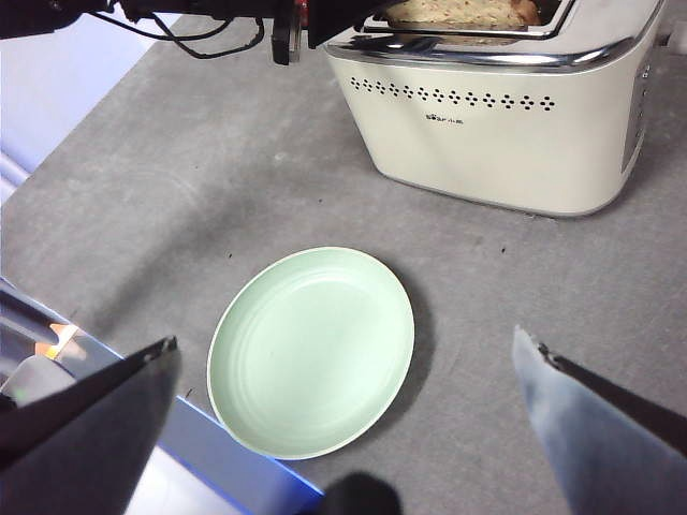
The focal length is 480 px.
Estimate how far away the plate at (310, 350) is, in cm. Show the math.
True size ≈ 19.6 cm
Edges: (231, 433), (392, 272)
Size in the image = √((392 - 231)² + (433 - 272)²) = 228 px
Depth = focal length · true size / size in the image = 480 · 19.6 / 228 = 41.3 cm
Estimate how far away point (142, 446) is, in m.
0.109
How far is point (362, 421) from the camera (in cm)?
38.6
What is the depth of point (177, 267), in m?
0.573
